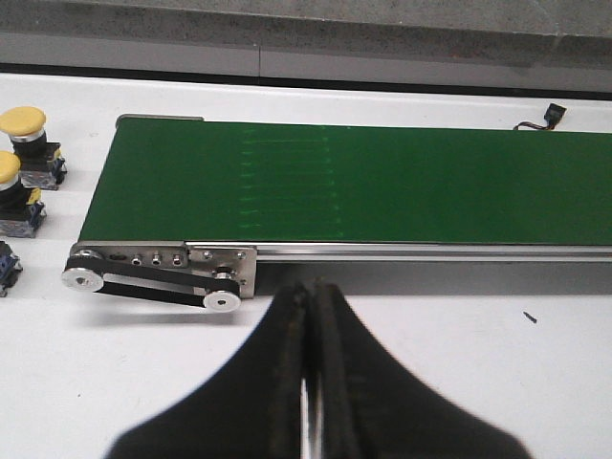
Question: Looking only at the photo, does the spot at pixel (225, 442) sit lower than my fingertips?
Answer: Yes.

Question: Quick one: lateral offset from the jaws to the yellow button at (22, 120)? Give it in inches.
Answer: It comes to 9.6 inches to the left.

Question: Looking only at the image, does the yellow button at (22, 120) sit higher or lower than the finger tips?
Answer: In the image, the yellow button at (22, 120) appears higher than the finger tips.

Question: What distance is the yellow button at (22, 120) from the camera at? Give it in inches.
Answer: 16.4 inches from the camera.

